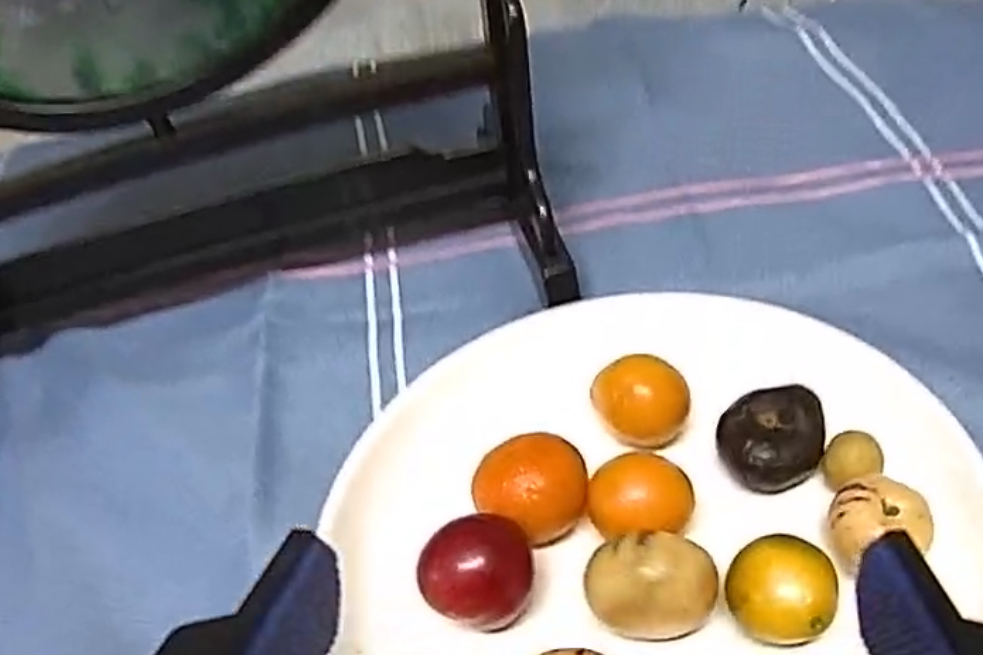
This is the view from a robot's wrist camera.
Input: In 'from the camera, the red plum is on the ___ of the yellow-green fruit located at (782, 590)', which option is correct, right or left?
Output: Left
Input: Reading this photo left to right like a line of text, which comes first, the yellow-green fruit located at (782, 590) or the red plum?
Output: The red plum
